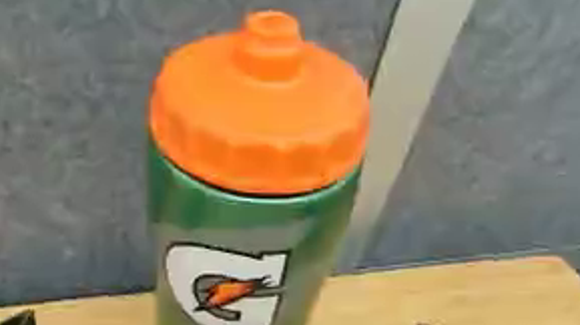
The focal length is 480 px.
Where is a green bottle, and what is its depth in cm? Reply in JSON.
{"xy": [259, 115], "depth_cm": 13.2}
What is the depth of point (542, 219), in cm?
40.3
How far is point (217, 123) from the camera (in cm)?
13.1
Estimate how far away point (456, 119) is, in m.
0.306
